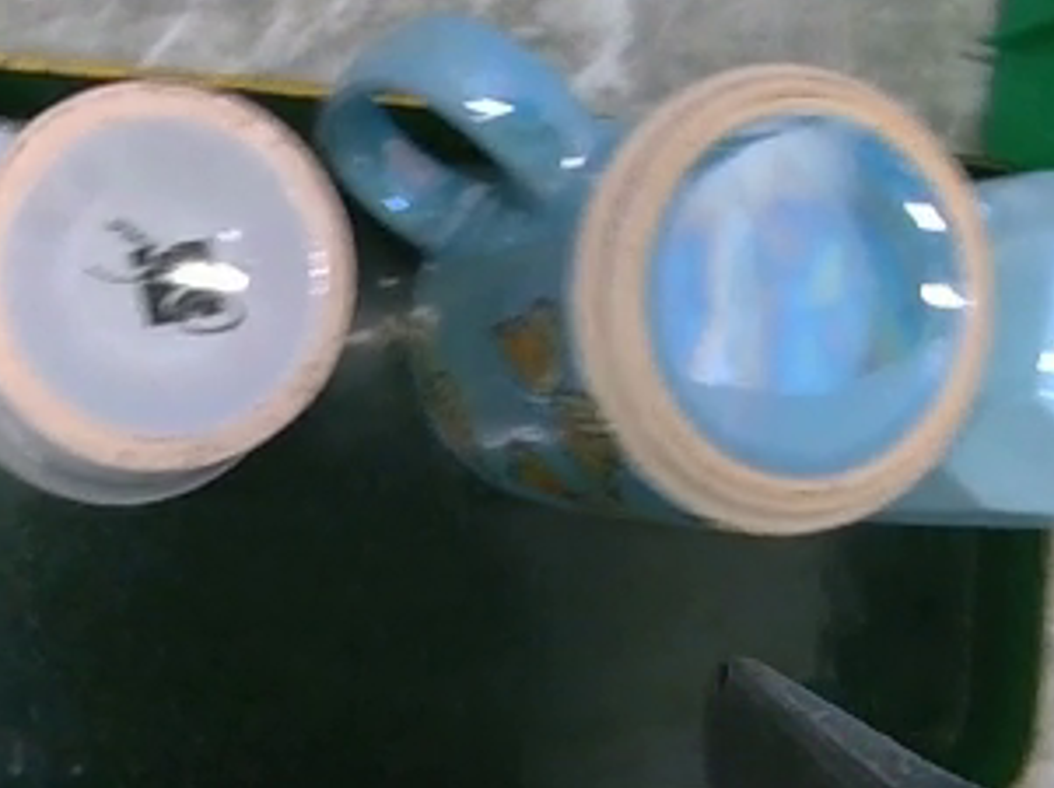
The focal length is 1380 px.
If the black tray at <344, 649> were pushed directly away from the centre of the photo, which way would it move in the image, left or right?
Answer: left
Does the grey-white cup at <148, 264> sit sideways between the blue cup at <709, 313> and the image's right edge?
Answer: no
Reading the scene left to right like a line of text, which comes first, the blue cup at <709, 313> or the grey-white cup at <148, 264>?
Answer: the grey-white cup
